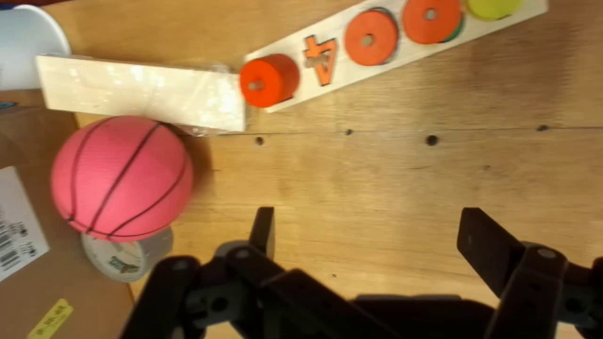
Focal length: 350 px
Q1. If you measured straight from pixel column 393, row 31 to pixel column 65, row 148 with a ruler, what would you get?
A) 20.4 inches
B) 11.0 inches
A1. B) 11.0 inches

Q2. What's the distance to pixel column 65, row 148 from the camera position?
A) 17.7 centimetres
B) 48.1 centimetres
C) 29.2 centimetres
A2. C) 29.2 centimetres

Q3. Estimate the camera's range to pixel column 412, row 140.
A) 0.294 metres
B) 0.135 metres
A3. A) 0.294 metres

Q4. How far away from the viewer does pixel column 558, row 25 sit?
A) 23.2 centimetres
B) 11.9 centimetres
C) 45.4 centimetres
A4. A) 23.2 centimetres

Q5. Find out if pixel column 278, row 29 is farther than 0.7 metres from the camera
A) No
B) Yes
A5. A) No

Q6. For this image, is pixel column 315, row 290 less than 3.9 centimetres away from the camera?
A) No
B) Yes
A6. A) No

